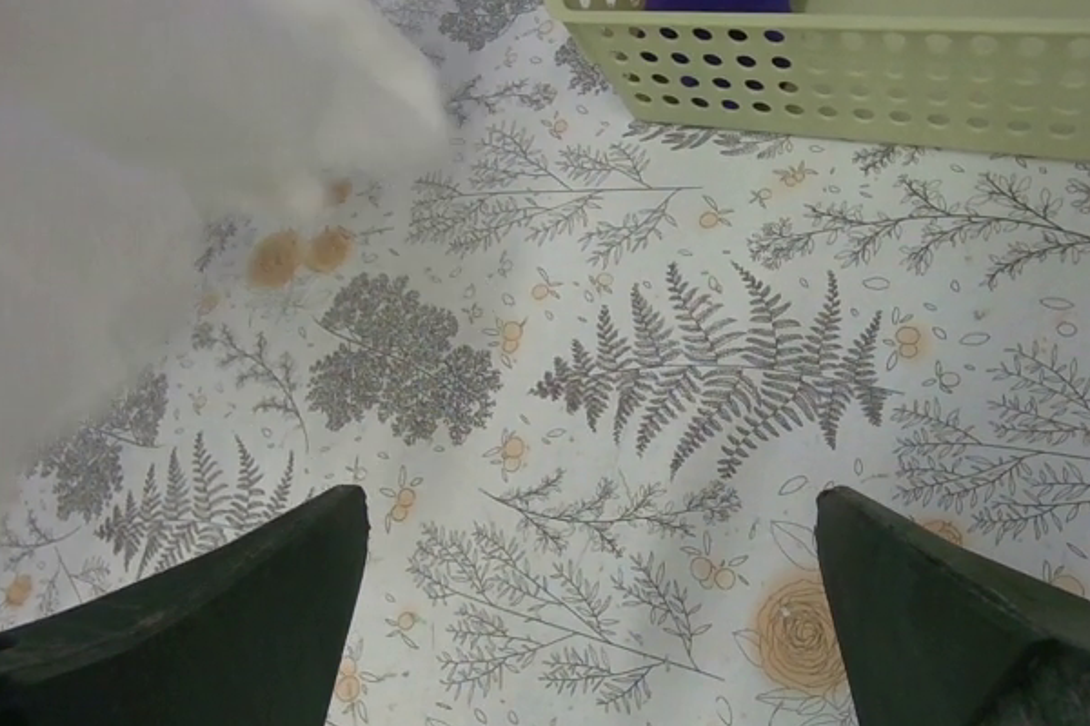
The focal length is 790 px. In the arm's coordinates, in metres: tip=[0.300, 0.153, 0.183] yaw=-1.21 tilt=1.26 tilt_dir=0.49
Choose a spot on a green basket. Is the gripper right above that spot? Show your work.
Green basket: at (980, 73)
Going straight down, the gripper lands at: (767, 600)
Offset right in the picture ≈ 0.099 m
Offset up in the picture ≈ 0.173 m
Picture right, in the arm's axes = (cos(yaw), sin(yaw)) = (cos(-1.21), sin(-1.21)) = (0.353, -0.936)
Picture up, in the arm's axes = (-sin(yaw), cos(yaw)) = (0.936, 0.353)
Move = offset right · picture right + offset up · picture up = 0.099 · (0.353, -0.936) + 0.173 · (0.936, 0.353) = (0.197, -0.032) m
Goal = tip + move = (0.300, 0.153) + (0.197, -0.032) = (0.497, 0.121) m
Distance to move = √(0.197² + (-0.032)²) = 0.200 m
Lined up (within 0.02 m)? 0.200 ≥ 0.02, so no
